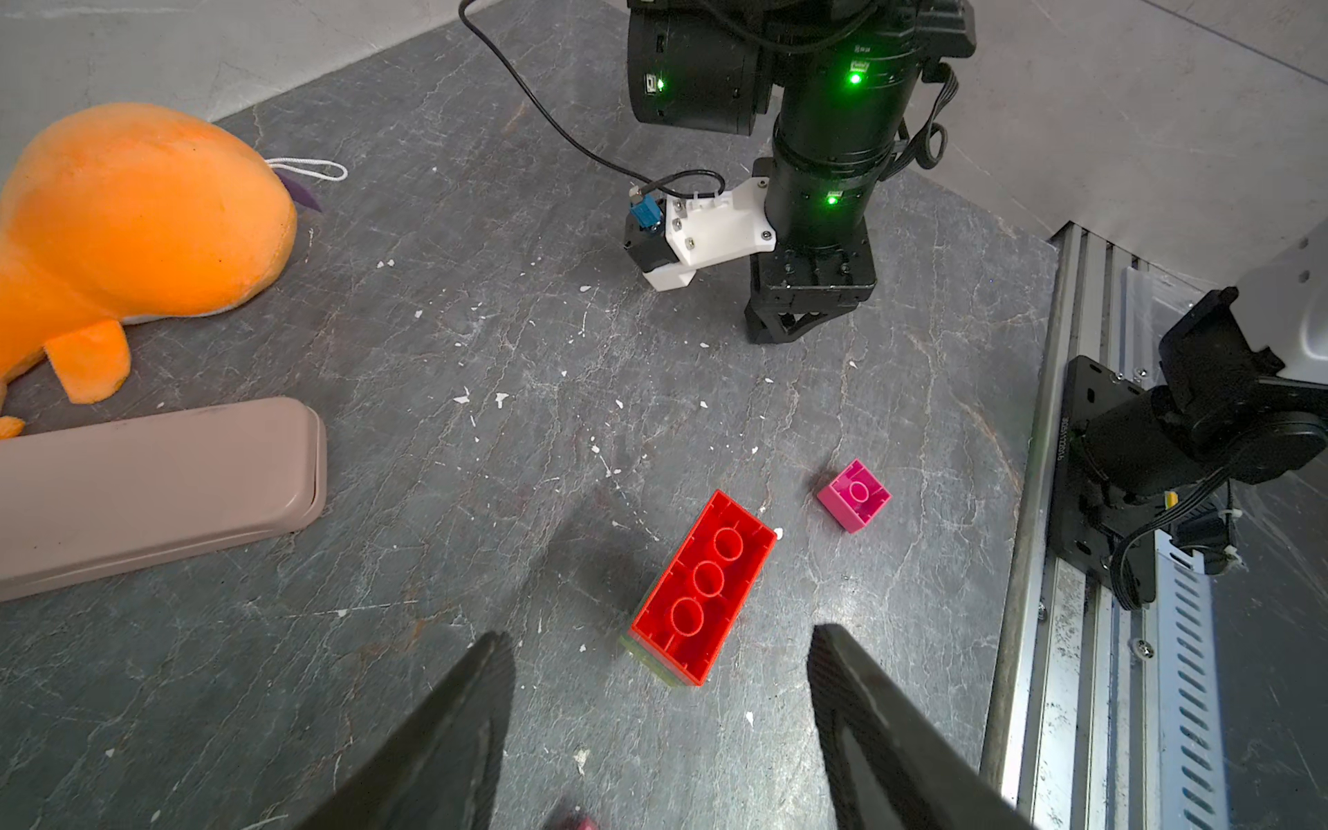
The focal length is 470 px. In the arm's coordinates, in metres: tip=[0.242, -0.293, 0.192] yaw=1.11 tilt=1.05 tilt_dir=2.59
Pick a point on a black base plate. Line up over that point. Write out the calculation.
Black base plate: at (1090, 505)
Spot straight below the gripper: (609, 695)
Error right in the image ≈ 0.346 m
Error up in the image ≈ 0.111 m
Image right, in the arm's axes = (cos(yaw), sin(yaw)) = (cos(1.11), sin(1.11)) = (0.445, 0.896)
Image up, in the arm's axes = (-sin(yaw), cos(yaw)) = (-0.896, 0.445)
Move = error right · image right + error up · image up = 0.346 · (0.445, 0.896) + 0.111 · (-0.896, 0.445) = (0.055, 0.359) m
Target = tip + move = (0.242, -0.293) + (0.055, 0.359) = (0.297, 0.066) m
Length of the move = √(0.055² + 0.359²) = 0.363 m
Lined up to begin with (within 0.02 m)? 0.363 ≥ 0.02, so no
